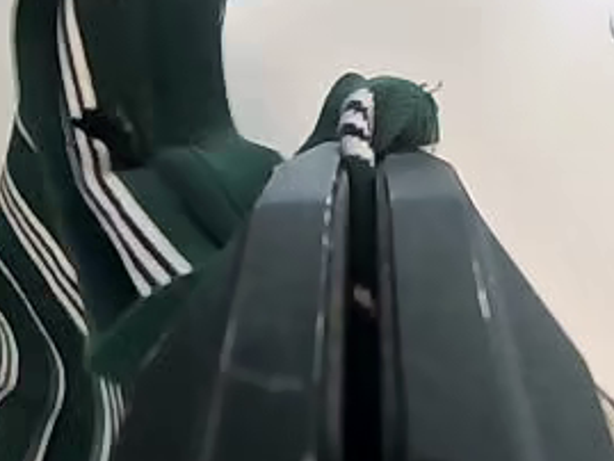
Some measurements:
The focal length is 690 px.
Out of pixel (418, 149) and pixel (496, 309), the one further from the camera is pixel (418, 149).
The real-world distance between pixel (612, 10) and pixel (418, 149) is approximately 364 mm.
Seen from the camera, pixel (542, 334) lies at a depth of 63 mm.
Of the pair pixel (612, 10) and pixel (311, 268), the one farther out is pixel (612, 10).
